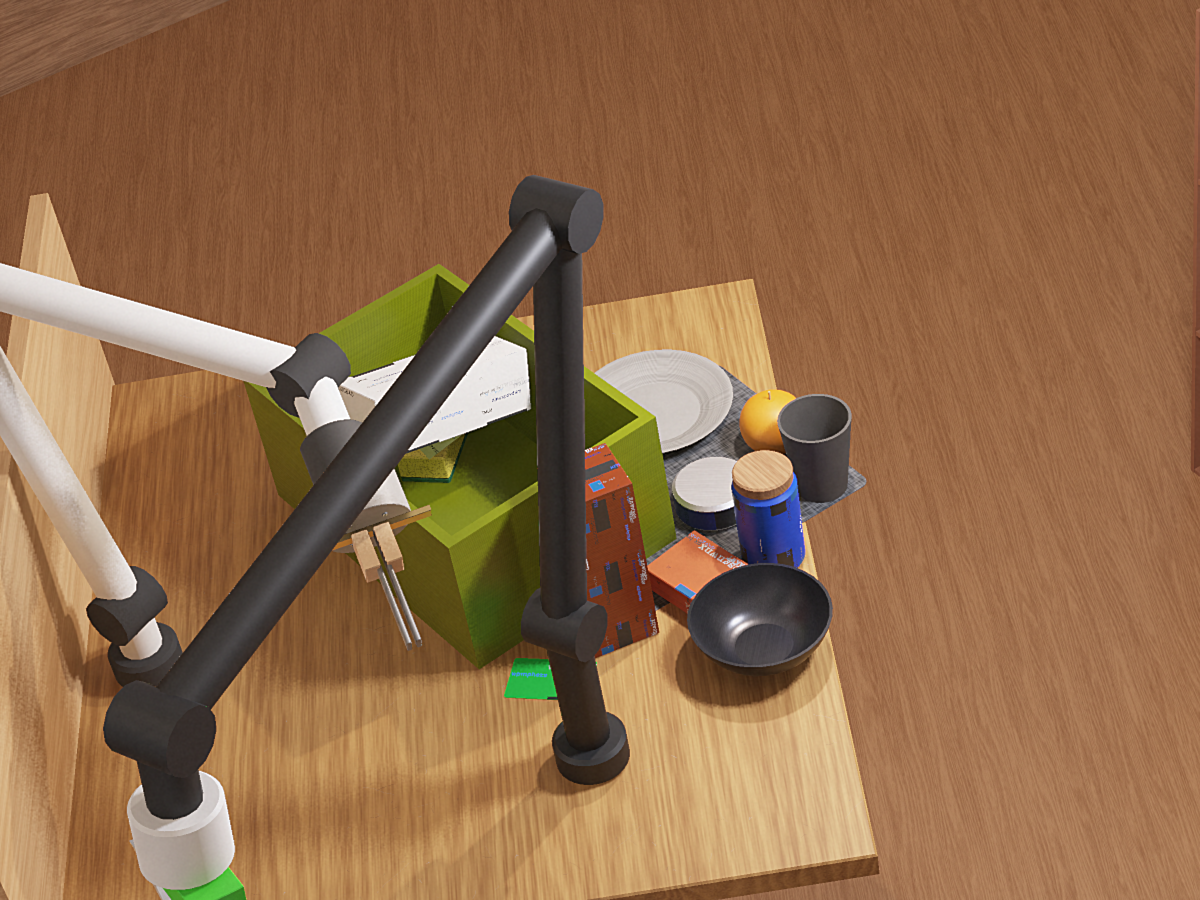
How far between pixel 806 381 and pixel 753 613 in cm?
139.8

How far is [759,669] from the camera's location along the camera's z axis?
2.459 m

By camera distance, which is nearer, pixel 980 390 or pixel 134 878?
pixel 134 878

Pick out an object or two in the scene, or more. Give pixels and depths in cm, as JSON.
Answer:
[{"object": "can", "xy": [705, 494], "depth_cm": 266.6}, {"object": "jar", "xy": [767, 509], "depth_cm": 254.0}]

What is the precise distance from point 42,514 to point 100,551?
0.319 feet

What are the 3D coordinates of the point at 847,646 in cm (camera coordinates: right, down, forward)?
(33.9, 26.9, 349.5)

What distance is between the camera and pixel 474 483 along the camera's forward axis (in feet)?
9.123

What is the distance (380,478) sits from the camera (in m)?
1.972

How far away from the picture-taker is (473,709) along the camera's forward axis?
2532 mm

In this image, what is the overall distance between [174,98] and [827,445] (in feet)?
8.226

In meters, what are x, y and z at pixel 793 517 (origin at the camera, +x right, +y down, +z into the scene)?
(0.194, 0.068, 2.565)

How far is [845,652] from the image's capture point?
11.441 ft

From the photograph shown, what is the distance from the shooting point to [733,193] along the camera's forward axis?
14.178ft

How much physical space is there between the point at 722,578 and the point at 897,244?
1.699 meters

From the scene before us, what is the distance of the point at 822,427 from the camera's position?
2688 millimetres

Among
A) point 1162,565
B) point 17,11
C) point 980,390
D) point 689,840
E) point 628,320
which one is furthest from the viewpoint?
point 17,11

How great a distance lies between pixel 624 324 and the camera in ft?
9.704

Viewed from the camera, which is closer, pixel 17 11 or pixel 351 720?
pixel 351 720
